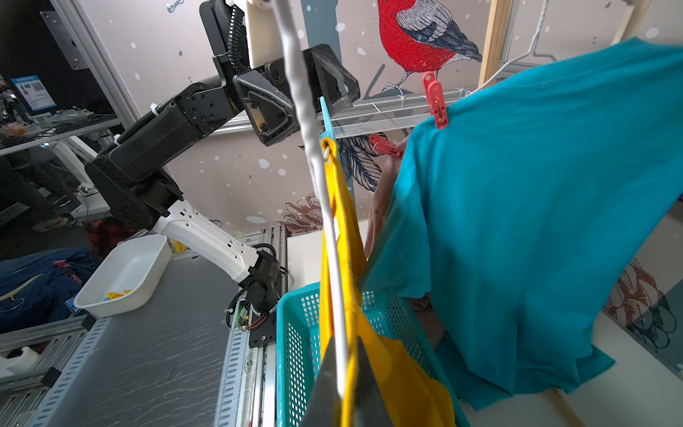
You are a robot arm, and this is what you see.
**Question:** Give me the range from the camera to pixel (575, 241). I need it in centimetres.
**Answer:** approx. 37.4 centimetres

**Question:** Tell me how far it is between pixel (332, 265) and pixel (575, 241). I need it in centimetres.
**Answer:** approx. 46.7 centimetres

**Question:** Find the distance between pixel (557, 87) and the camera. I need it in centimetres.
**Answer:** approx. 24.9 centimetres

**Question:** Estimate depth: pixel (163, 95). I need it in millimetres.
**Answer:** approx. 603 millimetres

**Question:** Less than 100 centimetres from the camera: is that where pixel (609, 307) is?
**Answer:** yes

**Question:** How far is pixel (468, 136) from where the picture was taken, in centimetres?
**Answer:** approx. 27.6 centimetres

